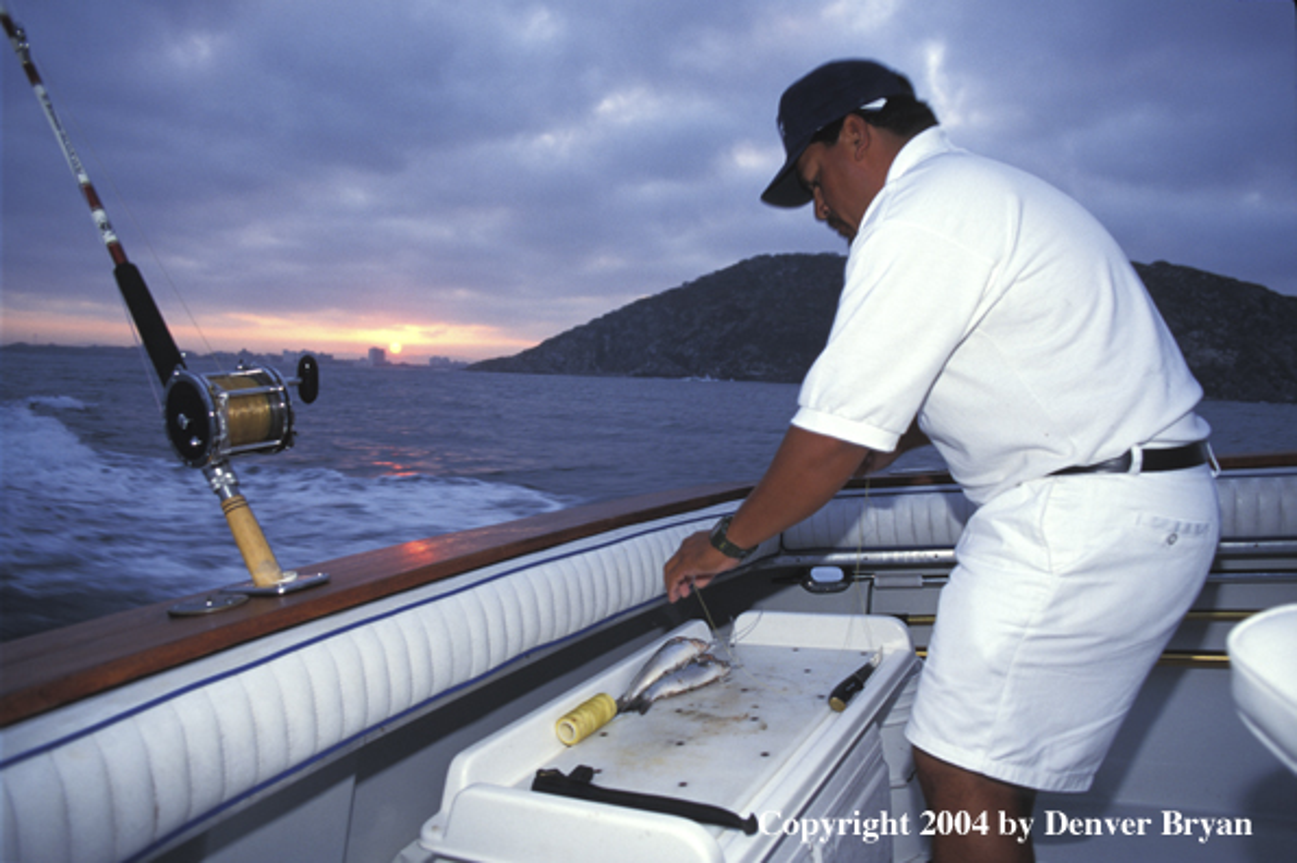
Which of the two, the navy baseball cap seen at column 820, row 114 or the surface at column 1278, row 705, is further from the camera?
The navy baseball cap seen at column 820, row 114.
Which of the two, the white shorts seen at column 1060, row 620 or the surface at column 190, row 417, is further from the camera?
The surface at column 190, row 417.
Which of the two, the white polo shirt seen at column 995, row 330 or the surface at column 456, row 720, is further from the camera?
The surface at column 456, row 720.
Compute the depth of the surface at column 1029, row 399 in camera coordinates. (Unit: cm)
136.3 cm.
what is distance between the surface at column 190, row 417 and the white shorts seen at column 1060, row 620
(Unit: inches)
51.7 in.
